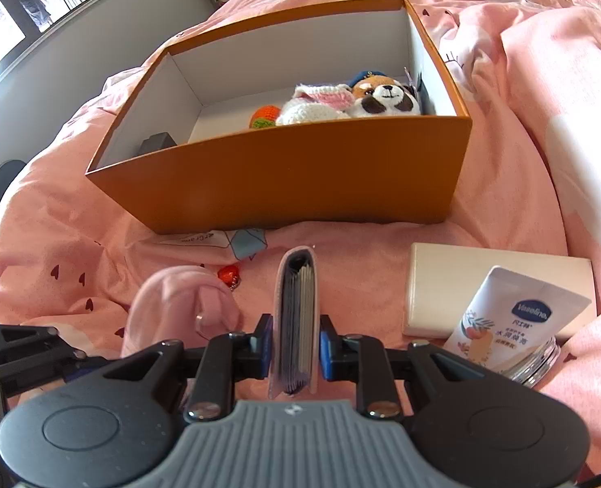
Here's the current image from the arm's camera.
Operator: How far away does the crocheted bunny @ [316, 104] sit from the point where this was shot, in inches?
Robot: About 8.6 in.
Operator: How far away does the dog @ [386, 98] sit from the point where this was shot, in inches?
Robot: About 8.9 in.
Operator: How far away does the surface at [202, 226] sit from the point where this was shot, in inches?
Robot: About 11.1 in.
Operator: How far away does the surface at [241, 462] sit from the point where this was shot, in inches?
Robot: About 1.6 in.
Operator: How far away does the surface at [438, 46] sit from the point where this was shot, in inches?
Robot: About 12.1 in.
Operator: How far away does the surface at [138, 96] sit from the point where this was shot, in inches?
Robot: About 10.7 in.
